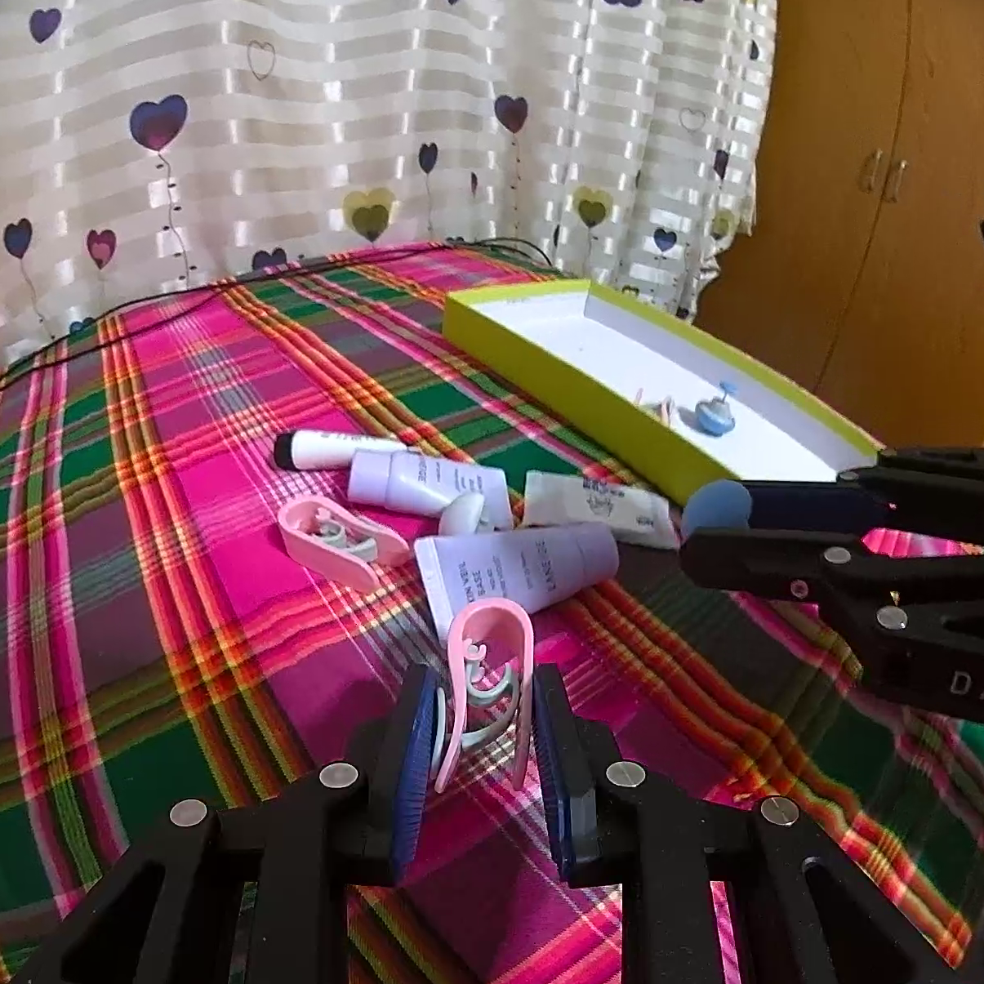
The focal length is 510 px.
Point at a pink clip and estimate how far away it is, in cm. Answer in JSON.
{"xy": [303, 515], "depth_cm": 18.7}
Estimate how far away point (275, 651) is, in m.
0.16
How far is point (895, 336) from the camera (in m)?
0.70
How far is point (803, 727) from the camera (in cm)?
15.2
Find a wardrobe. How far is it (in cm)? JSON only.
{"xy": [870, 298], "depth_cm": 71.4}
